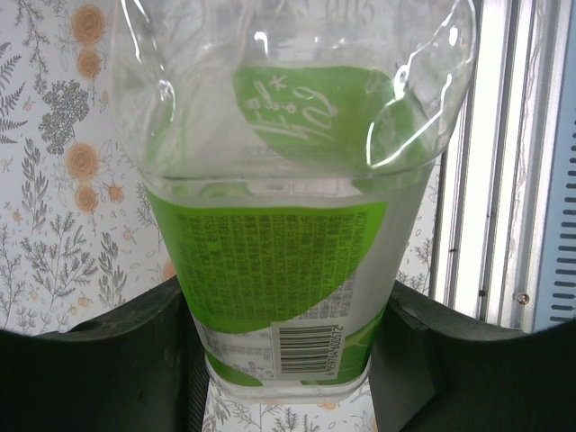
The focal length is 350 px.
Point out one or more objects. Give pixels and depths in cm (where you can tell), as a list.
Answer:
- barcode [305,346]: 8.9 cm
- clear plastic bottle [280,261]

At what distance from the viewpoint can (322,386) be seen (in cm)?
10.6

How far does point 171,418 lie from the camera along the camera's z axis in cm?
8.7

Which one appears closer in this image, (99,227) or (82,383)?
(82,383)

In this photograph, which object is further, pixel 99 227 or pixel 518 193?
pixel 99 227

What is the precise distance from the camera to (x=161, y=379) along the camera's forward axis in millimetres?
81

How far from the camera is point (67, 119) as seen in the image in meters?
0.392

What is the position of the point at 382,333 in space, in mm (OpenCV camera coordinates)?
(28, 33, 99)

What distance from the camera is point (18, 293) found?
0.425 m

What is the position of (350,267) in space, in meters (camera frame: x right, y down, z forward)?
(0.013, 0.010, 0.070)

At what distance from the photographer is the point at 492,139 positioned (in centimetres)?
31.7

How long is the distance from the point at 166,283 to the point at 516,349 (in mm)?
87

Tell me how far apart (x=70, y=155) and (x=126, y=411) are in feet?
1.334

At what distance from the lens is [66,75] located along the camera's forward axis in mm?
387

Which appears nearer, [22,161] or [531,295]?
[531,295]

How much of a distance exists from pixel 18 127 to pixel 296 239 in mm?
473

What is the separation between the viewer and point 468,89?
1.036 ft

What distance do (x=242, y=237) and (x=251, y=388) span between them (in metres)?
0.061
